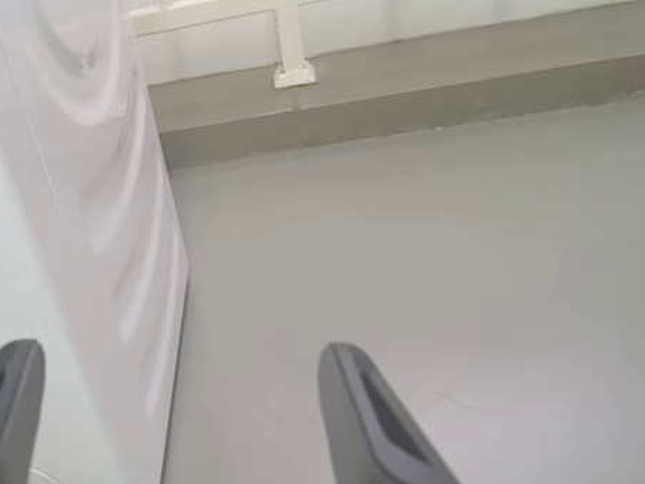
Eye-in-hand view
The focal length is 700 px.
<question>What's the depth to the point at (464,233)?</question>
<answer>roughly 97.4 centimeters</answer>
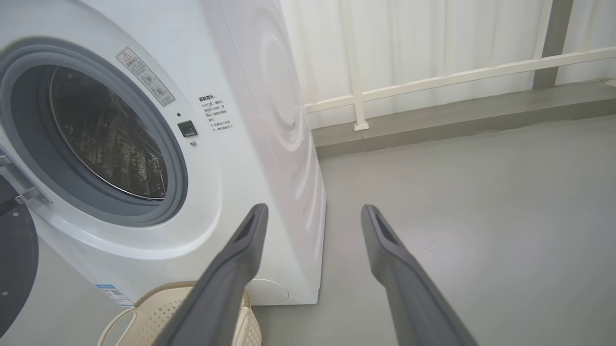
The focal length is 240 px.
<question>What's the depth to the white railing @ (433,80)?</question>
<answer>roughly 107.3 centimeters</answer>
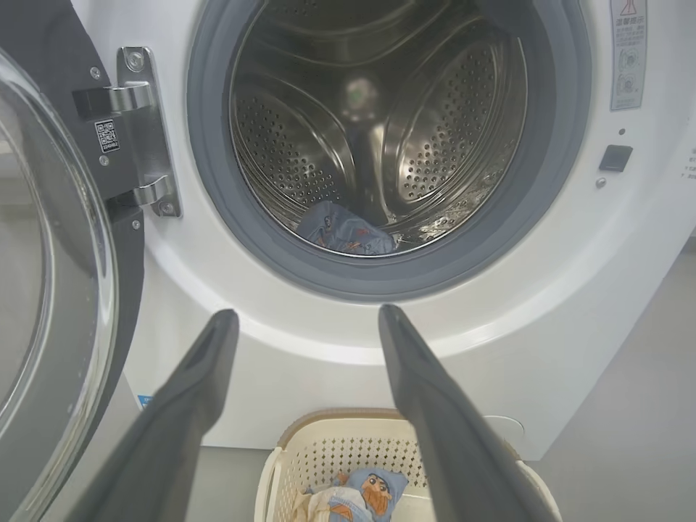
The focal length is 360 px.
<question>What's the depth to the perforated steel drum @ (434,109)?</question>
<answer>roughly 60.5 centimeters</answer>
